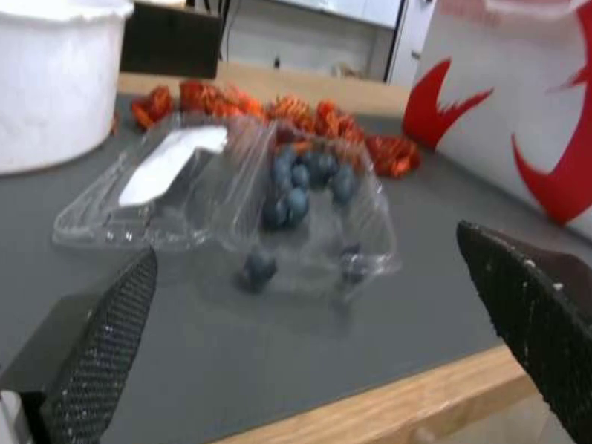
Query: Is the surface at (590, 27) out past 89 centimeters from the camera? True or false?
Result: False
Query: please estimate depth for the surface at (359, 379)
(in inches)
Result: 7.5 inches.
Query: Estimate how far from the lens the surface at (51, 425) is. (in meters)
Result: 0.065 meters.
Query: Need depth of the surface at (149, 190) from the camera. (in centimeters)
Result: I'd estimate 23.8 centimeters.
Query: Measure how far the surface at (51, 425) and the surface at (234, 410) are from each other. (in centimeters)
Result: My estimate is 10.1 centimeters.
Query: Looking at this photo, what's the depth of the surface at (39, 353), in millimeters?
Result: About 73 millimeters from the camera.
